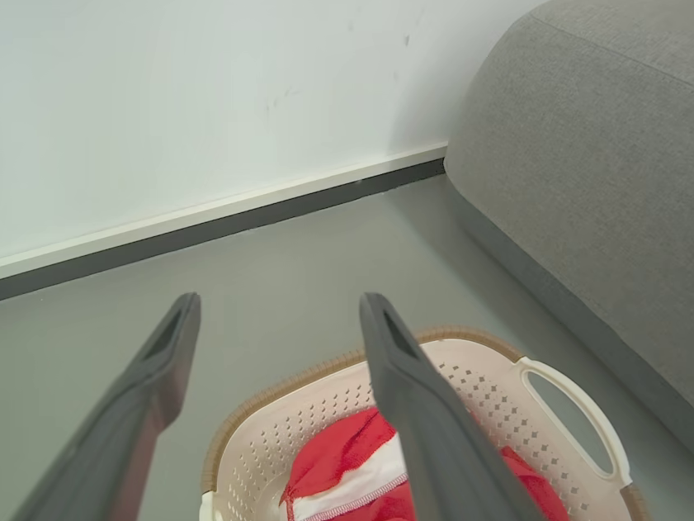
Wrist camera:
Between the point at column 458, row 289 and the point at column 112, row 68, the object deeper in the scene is the point at column 458, row 289.
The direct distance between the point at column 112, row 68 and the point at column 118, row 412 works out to 46.6 centimeters.
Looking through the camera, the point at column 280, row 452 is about 36.4 centimeters away.
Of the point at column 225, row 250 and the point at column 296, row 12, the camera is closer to the point at column 296, row 12.
